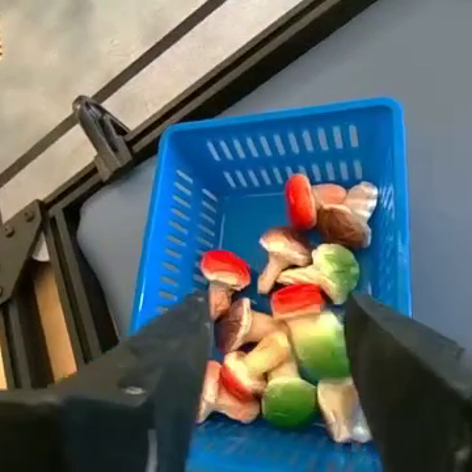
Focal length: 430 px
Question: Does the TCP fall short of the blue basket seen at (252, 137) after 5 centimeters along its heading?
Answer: yep

